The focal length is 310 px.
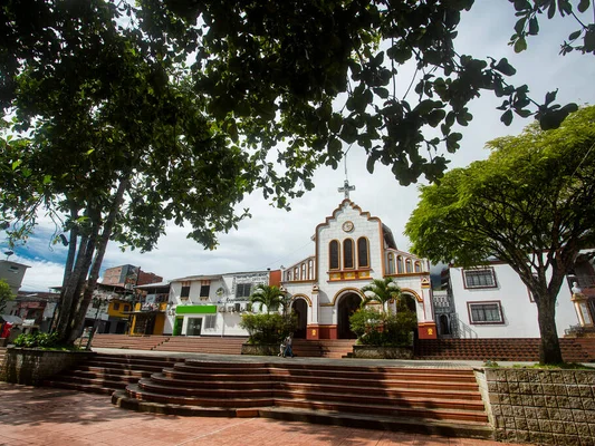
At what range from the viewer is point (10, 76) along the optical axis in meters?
4.79

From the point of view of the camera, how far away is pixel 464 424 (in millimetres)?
5970

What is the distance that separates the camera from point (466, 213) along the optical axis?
878 cm

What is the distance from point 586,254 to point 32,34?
517 inches

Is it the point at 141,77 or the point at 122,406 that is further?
the point at 122,406

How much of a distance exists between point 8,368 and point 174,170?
35.2ft

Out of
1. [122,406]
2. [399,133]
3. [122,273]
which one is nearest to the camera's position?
[399,133]

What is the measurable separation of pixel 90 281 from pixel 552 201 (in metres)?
16.6

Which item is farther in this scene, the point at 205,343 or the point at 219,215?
the point at 205,343

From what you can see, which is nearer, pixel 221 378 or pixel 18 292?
pixel 221 378

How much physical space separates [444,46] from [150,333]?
36208mm

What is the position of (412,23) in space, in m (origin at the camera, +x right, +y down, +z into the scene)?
(1.10, -1.91, 3.00)

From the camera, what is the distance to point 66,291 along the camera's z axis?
13.2 metres

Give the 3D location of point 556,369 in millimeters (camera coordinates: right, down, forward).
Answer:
(4675, 2652, 5651)

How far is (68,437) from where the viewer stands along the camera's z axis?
506cm

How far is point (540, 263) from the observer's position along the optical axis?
832 cm

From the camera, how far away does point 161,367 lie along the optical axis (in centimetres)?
1072

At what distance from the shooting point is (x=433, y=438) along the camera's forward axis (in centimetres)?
553

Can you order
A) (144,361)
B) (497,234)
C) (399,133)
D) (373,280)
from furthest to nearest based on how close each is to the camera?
1. (373,280)
2. (144,361)
3. (497,234)
4. (399,133)

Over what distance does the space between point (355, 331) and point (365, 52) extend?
16.7 meters

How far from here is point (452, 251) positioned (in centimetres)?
1013

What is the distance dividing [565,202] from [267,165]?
809cm

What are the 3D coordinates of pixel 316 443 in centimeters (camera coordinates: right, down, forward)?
(31, 357, 507)
